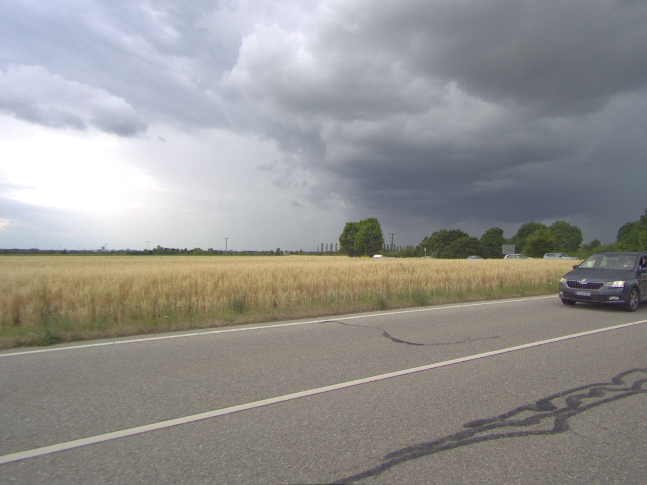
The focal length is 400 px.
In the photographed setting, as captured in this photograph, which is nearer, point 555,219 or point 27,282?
point 27,282

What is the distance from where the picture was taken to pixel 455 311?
9230 mm

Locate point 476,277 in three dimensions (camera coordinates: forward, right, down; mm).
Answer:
(14805, 5718, 1262)

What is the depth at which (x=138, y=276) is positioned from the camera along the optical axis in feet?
31.2

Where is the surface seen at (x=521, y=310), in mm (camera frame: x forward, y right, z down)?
(9385, 4684, 1546)

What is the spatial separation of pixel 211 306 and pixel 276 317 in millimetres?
1689

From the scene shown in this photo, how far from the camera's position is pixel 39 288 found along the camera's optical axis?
27.6 feet

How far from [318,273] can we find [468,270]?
6.46m

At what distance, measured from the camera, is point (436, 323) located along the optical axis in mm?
7627

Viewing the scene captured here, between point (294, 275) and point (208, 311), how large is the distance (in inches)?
141

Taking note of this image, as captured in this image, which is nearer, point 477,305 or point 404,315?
point 404,315

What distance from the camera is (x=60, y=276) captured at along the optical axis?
29.0 ft

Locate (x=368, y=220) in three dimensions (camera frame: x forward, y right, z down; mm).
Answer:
(73630, 8411, -3991)

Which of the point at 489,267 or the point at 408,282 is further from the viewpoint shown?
the point at 489,267

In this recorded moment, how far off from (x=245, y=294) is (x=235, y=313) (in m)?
1.03

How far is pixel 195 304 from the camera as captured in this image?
8648 mm

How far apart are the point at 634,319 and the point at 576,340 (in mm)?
2935

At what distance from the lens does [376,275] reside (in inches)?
484

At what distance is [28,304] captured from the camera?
25.8ft

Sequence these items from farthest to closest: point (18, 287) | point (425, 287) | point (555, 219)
point (555, 219), point (425, 287), point (18, 287)

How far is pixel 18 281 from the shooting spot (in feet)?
27.6

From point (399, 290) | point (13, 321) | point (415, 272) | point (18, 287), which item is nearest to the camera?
point (13, 321)

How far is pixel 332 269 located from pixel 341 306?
2830mm
